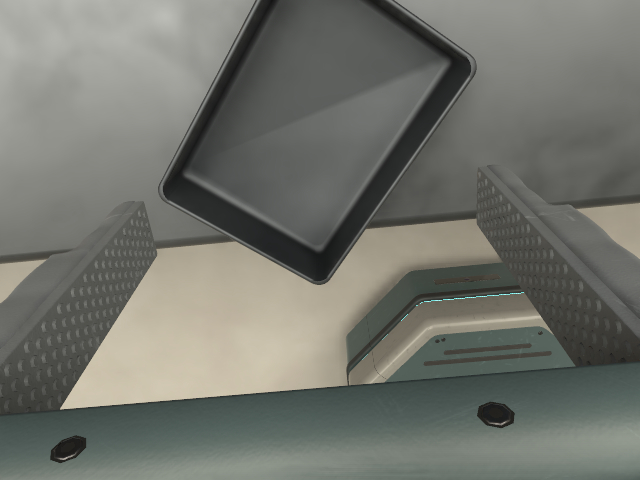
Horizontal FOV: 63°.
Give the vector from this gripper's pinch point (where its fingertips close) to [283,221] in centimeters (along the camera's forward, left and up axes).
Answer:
(13.0, 2.0, 0.1)

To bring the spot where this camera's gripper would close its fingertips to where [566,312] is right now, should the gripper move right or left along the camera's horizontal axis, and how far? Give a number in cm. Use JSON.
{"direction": "right", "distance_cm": 6.4}

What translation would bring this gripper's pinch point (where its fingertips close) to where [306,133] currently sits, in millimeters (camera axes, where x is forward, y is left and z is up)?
(108, 5, 53)

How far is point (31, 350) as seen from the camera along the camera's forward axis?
12.4 centimetres

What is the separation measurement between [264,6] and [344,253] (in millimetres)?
138

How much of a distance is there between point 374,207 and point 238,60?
4.42 inches

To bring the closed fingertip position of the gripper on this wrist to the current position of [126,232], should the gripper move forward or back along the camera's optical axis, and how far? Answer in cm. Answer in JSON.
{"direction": "back", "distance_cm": 2.4}

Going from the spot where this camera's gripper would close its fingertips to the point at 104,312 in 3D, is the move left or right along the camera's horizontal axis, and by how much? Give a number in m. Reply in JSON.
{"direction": "left", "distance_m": 0.063}

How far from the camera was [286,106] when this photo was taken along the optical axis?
30.9 centimetres

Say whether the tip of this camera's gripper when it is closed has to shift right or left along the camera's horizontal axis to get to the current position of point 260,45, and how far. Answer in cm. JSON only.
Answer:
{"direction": "left", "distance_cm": 3.0}

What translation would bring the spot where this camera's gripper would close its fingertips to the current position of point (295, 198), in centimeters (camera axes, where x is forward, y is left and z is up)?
(12.4, 1.2, 1.5)

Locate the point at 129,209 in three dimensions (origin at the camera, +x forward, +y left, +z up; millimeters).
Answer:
(197, 71, 11)

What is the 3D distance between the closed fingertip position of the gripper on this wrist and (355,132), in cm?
12.2

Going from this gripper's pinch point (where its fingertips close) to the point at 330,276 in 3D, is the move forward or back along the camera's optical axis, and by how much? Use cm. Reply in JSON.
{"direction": "forward", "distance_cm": 9.9}

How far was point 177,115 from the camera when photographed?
31.5 centimetres

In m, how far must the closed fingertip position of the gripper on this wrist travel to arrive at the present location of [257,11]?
0.113

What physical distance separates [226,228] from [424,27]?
148 mm

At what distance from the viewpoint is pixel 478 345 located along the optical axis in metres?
1.022

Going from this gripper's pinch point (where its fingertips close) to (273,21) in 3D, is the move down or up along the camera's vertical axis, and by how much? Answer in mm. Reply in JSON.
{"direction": "up", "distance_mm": 110}

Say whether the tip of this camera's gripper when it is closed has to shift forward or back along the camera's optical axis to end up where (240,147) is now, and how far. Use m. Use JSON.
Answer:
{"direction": "forward", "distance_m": 0.111}
